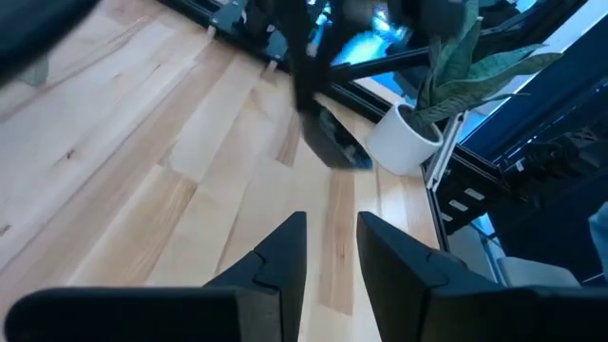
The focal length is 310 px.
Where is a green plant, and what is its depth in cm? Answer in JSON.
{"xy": [461, 85], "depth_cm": 39.1}
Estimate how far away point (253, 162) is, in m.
0.350
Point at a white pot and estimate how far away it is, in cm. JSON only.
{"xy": [400, 148], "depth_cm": 45.9}
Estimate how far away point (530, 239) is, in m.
1.992
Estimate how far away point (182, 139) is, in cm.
32.1
